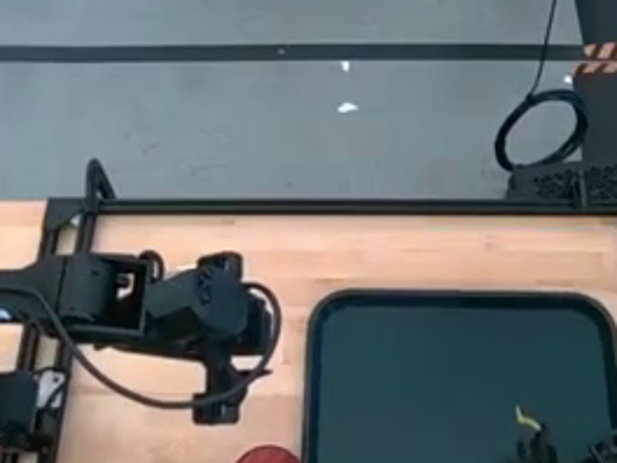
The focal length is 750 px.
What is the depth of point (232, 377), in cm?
77.0
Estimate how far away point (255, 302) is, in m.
0.731
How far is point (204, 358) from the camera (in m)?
0.762
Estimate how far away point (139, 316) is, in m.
0.650
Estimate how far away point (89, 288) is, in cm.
63.6
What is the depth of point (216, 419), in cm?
75.6
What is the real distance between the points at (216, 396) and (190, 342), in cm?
6.8
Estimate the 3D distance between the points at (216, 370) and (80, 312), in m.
0.185
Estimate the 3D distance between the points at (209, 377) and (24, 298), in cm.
20.9
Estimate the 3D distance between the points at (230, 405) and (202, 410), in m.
0.033
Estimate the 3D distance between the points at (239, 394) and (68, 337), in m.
0.188
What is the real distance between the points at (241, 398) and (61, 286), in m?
0.219
